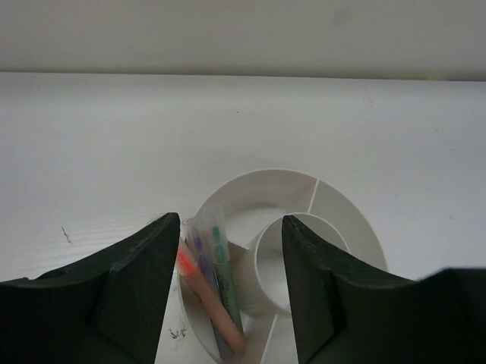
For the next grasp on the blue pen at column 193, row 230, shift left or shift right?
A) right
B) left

B)

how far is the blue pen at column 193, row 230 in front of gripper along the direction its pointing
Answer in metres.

0.023 metres.

